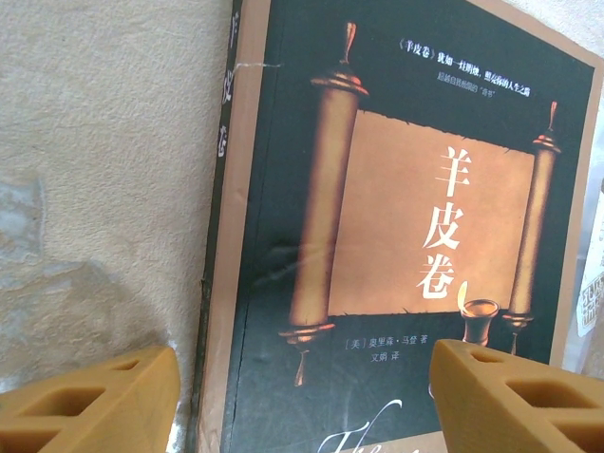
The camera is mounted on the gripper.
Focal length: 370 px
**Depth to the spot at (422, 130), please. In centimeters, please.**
10.9

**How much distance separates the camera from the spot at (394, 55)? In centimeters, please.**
10.2

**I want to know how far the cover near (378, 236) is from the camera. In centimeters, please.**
10.8

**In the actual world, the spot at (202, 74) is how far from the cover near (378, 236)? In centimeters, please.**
6.4

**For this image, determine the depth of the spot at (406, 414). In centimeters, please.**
12.2

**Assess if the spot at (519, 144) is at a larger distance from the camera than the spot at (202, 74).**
yes

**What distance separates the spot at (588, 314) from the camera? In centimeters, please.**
16.8

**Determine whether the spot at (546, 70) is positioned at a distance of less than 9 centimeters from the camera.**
no

